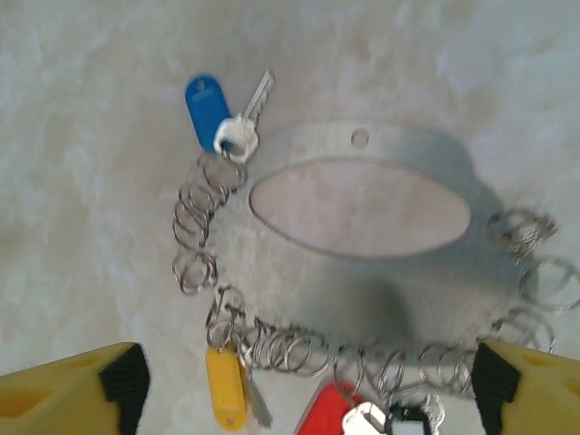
As seen in the photo, from the blue-tagged key at [205, 98] the gripper is off to the right.
If the yellow tag at [224, 368] were picked up and set down at the red tag at [321, 428], it would have traveled across the image to the right.
In the image, the sideways direction toward the small metal key at [237, 133] for the gripper is left.
best vertical move in the frame to get closer to the blue-tagged key at [205, 98]: up
The way the blue-tagged key at [205, 98] must go, vertically in the frame, to land at the yellow tag at [224, 368] is down.
